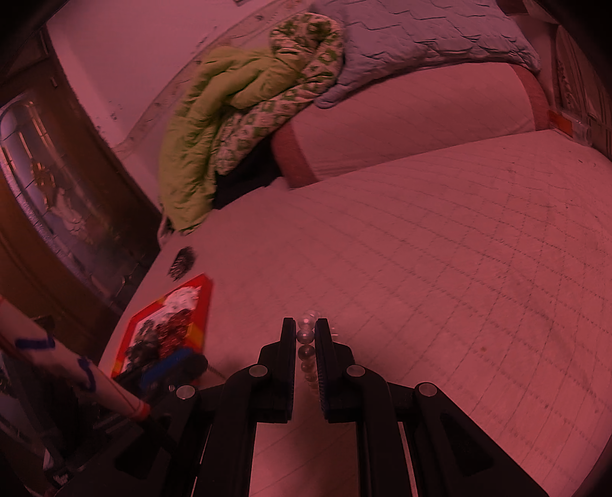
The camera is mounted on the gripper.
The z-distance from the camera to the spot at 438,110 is 14.6 in.
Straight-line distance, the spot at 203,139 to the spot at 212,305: 21.2 in.
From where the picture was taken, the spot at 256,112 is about 20.4 in away.
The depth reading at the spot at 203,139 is 24.2 in.
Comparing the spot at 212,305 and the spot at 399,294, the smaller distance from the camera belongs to the spot at 399,294.
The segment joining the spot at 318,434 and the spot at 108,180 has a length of 53.1 in.
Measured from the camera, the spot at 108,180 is 33.3 in away.
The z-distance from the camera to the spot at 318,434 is 6.5 in.
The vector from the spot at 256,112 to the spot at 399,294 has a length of 22.2 in.
